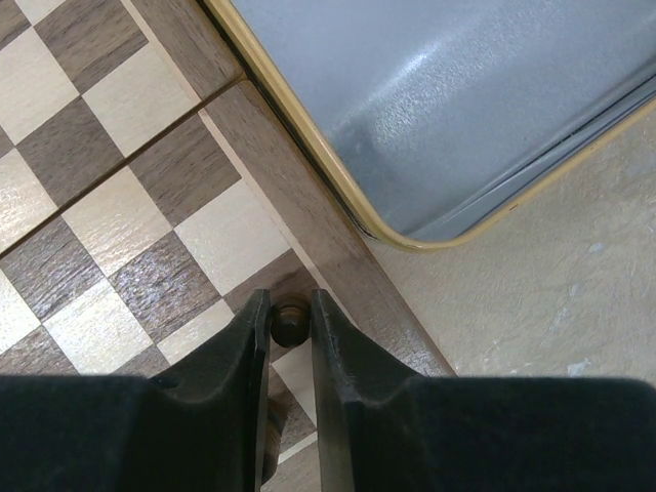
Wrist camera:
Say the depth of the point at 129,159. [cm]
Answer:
15.3 cm
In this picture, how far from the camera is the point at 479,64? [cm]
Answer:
17.7 cm
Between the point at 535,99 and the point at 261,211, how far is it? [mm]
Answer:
115 mm
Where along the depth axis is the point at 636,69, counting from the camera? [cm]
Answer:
17.8 cm
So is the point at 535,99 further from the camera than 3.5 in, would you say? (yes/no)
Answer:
yes
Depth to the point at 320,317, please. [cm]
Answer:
11.6 cm
